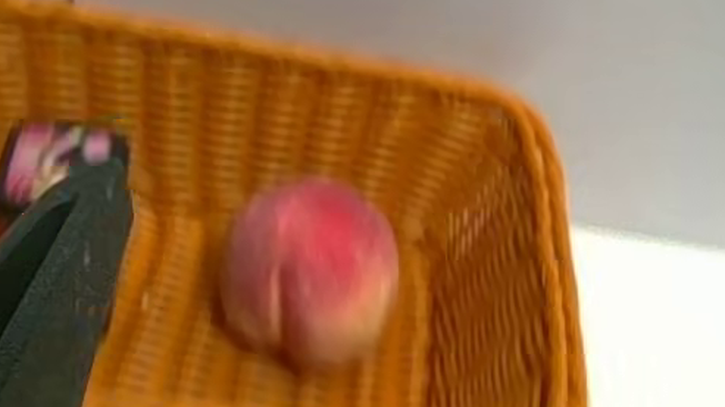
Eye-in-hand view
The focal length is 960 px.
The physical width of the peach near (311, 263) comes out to 6.4 cm.
